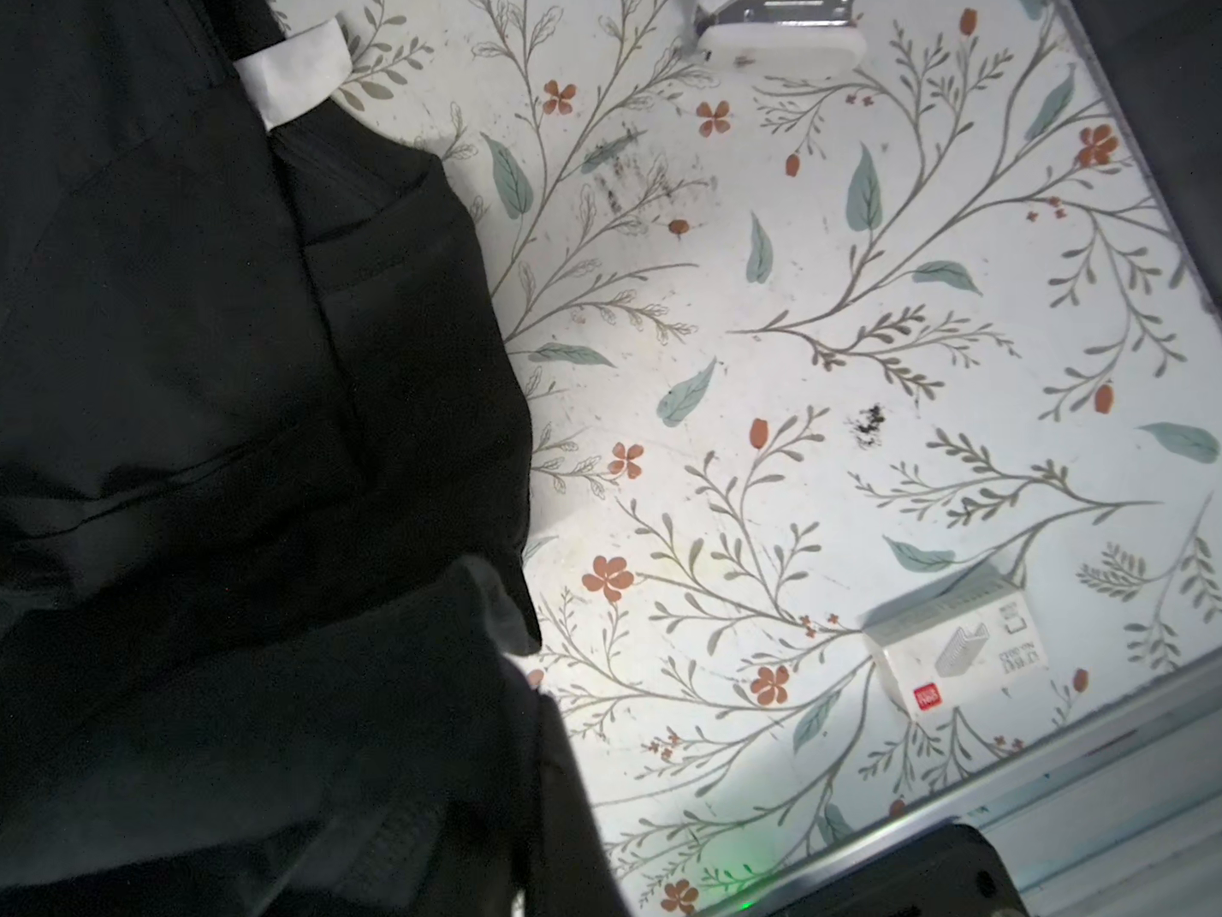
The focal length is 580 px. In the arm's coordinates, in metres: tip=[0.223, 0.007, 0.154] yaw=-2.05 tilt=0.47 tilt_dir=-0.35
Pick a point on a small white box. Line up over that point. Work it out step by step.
Small white box: pixel (959, 644)
Going straight down, the gripper lands at: (542, 529)
Offset right in the image ≈ 0.158 m
Offset up in the image ≈ -0.036 m
Image right, in the arm's axes = (cos(yaw), sin(yaw)) = (cos(-2.05), sin(-2.05)) = (-0.461, -0.887)
Image up, in the arm's axes = (-sin(yaw), cos(yaw)) = (0.887, -0.461)
Move = offset right × image right + offset up × image up = 0.158 × (-0.461, -0.887) + (-0.036) × (0.887, -0.461) = (-0.105, -0.124) m
Goal = tip + move = (0.223, 0.007) + (-0.105, -0.124) = (0.118, -0.117) m
Distance to move = √((-0.105)² + (-0.124)²) = 0.162 m
Lined up before the move (within 0.02 m)? 0.162 ≥ 0.02, so no
